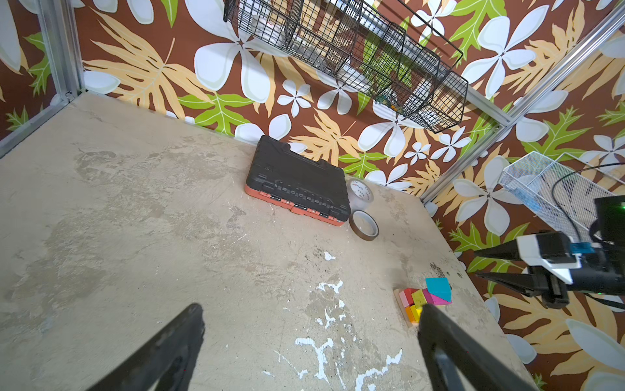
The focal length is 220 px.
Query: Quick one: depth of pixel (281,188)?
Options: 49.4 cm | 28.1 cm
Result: 49.4 cm
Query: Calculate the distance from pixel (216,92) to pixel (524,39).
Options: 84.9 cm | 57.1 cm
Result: 84.9 cm
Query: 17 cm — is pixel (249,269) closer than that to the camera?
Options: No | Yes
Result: No
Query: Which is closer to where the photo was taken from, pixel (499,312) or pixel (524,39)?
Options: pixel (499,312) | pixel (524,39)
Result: pixel (524,39)
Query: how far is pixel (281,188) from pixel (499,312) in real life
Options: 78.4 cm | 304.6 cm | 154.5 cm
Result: 78.4 cm
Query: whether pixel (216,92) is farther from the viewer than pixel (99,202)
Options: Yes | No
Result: Yes
